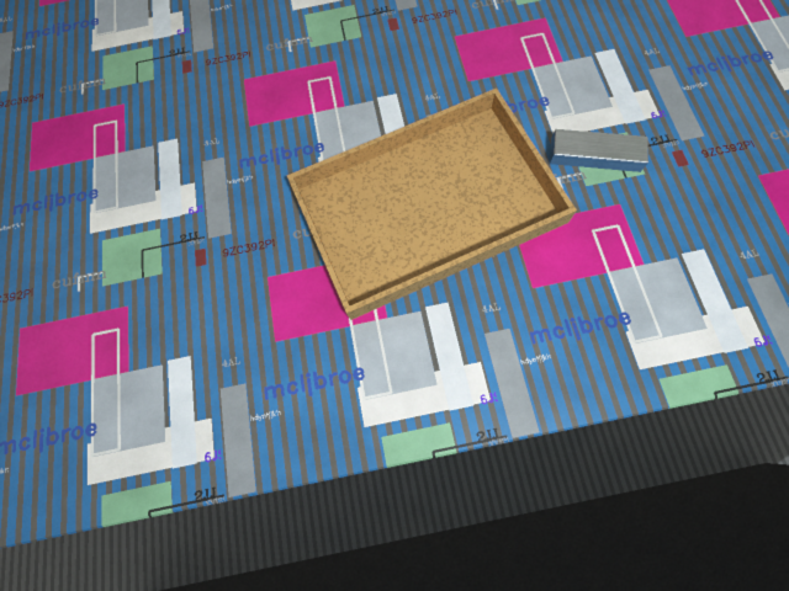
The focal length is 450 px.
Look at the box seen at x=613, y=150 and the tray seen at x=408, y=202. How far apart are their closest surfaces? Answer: around 0.019 m
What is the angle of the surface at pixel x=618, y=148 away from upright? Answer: around 90°
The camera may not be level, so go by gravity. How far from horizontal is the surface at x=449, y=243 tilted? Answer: around 0°
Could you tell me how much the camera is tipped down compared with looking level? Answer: around 72°
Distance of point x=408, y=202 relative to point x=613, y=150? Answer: around 0.238 m
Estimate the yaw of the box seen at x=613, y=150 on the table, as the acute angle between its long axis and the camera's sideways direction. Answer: around 8°
